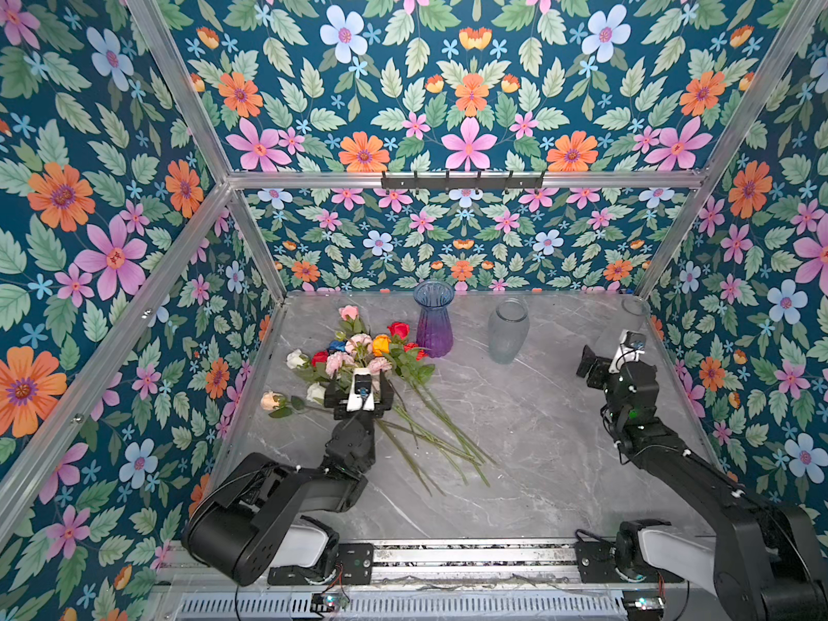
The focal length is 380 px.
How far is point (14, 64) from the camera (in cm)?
50.6
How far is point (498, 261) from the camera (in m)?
1.168
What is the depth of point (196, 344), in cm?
87.7
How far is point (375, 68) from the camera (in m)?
0.768
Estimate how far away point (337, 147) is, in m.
0.890
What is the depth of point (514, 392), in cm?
100.8
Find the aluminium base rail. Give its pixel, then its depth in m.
(464, 580), 0.734 m
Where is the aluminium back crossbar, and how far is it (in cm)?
(467, 181), 94.3 cm
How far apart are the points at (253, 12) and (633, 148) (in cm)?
84.3
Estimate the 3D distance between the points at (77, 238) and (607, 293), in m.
1.304
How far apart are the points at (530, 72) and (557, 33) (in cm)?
7.6
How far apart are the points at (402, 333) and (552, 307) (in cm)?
49.5
